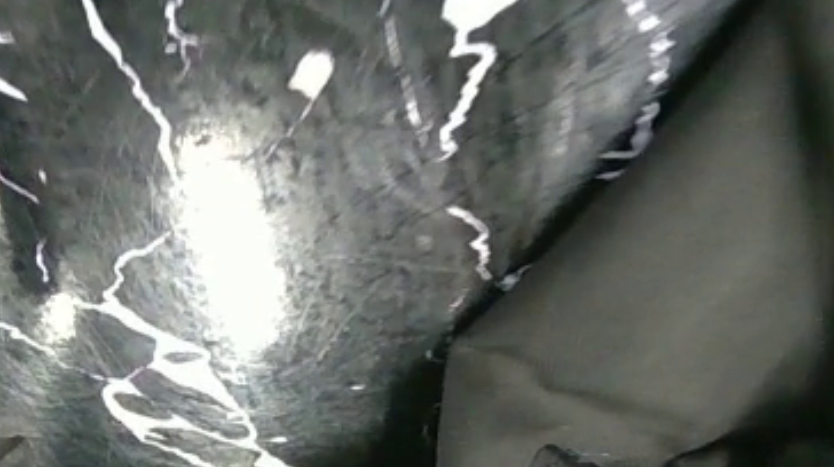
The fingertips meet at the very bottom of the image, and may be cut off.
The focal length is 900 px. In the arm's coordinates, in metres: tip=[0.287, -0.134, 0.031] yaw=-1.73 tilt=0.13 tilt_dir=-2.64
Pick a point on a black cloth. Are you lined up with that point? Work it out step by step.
Black cloth: at (775, 326)
Spot straight below the gripper: (277, 356)
Offset right in the picture ≈ 0.083 m
Offset up in the picture ≈ 0.015 m
Picture right, in the arm's axes = (cos(yaw), sin(yaw)) = (cos(-1.73), sin(-1.73)) = (-0.159, -0.987)
Picture up, in the arm's axes = (-sin(yaw), cos(yaw)) = (0.987, -0.159)
Move = offset right × picture right + offset up × picture up = 0.083 × (-0.159, -0.987) + 0.015 × (0.987, -0.159) = (0.002, -0.084) m
Goal = tip + move = (0.287, -0.134) + (0.002, -0.084) = (0.289, -0.218) m
Length of the move = √(0.002² + (-0.084)²) = 0.084 m
Lined up (within 0.02 m)? 0.084 ≥ 0.02, so no
